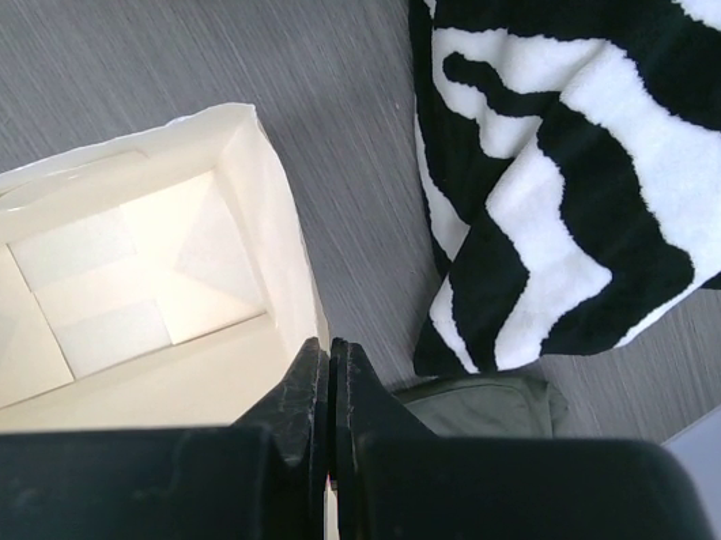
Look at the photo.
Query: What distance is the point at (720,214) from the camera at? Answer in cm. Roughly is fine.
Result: 30 centimetres or so.
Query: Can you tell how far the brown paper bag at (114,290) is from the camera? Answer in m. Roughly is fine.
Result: The camera is 0.34 metres from the brown paper bag at (114,290).
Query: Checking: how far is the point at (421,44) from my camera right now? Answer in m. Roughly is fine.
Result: 0.37 metres or so.
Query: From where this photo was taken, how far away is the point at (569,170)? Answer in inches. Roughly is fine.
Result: Roughly 12 inches from the viewpoint.
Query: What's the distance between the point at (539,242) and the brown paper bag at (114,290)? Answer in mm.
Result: 268 millimetres
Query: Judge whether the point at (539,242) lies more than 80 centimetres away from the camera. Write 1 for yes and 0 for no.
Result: 0
